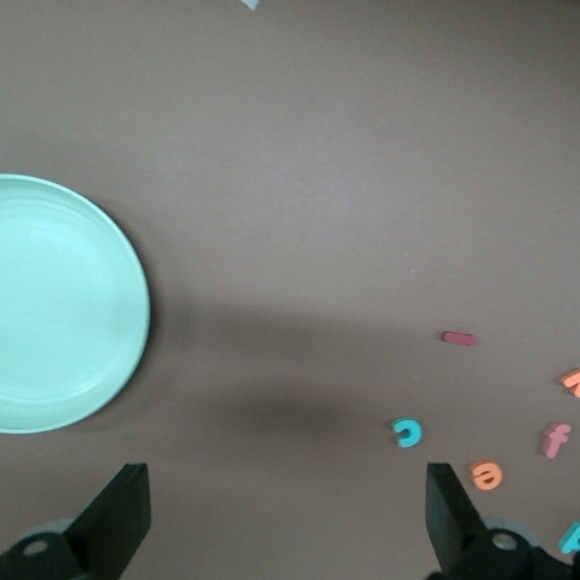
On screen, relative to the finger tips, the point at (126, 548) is lower.
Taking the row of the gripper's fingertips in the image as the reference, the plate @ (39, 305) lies above it.
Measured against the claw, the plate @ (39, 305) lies left.
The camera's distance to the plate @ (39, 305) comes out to 37.5 cm.
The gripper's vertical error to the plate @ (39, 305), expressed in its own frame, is 3.6 cm up.
